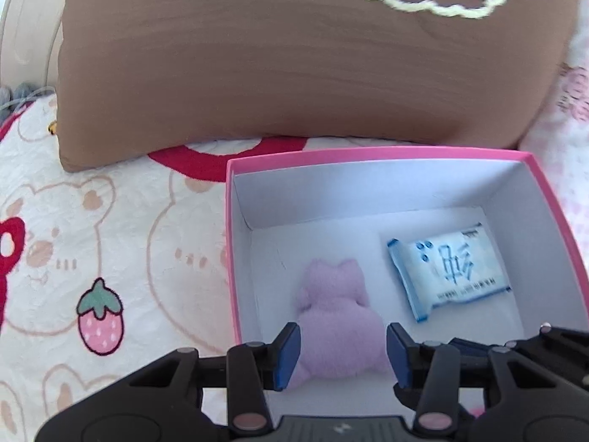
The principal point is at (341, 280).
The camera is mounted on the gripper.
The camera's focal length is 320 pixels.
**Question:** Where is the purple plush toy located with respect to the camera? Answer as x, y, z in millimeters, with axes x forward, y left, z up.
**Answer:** (247, 0, -60)

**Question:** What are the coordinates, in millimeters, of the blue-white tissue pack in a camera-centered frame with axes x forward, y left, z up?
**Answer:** (301, -113, -11)

